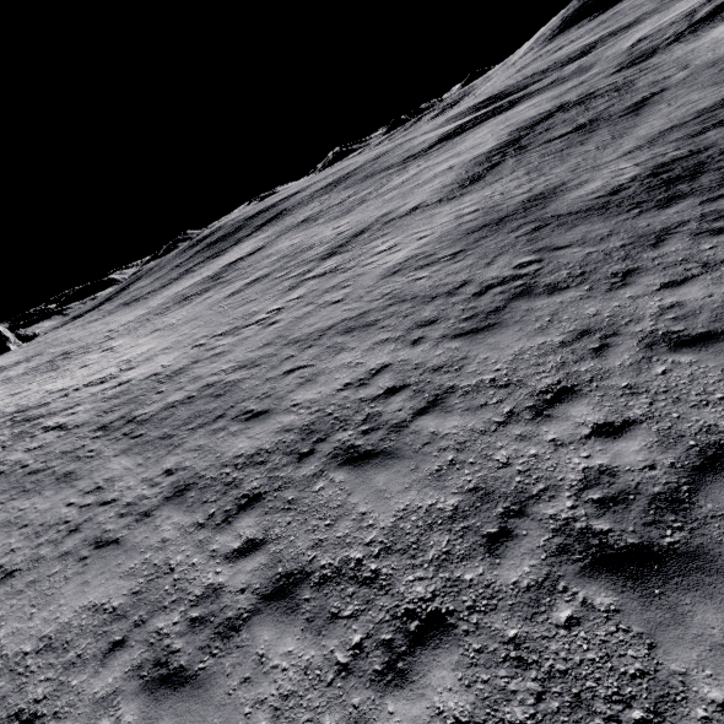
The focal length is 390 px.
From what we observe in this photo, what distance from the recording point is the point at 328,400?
928 cm

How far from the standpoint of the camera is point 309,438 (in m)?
8.30

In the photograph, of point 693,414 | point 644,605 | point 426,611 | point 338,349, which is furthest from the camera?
point 338,349

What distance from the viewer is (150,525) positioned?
311 inches

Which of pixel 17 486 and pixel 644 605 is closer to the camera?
pixel 644 605

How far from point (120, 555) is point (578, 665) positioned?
7.74 m

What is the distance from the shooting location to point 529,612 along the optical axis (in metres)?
4.16

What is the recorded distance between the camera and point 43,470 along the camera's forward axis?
12134 millimetres

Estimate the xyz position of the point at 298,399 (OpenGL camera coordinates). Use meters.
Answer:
(-1.62, -0.96, -9.92)

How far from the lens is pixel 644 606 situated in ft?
12.6

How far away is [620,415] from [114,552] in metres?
9.29

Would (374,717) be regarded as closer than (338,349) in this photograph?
Yes

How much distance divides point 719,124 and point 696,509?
648 inches

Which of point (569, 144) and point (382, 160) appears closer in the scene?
point (569, 144)

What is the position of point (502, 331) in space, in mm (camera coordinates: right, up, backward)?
(3099, 659, -8764)

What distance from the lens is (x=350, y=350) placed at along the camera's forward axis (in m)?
11.2

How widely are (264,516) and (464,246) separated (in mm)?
11589

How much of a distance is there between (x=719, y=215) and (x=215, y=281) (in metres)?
35.9

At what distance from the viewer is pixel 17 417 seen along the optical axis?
1930 centimetres

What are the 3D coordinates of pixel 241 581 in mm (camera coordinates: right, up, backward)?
(-1862, -3363, -5928)

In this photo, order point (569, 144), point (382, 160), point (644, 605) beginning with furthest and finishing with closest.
1. point (382, 160)
2. point (569, 144)
3. point (644, 605)

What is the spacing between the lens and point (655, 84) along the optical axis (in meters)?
21.8

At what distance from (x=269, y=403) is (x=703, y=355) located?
8.88 metres
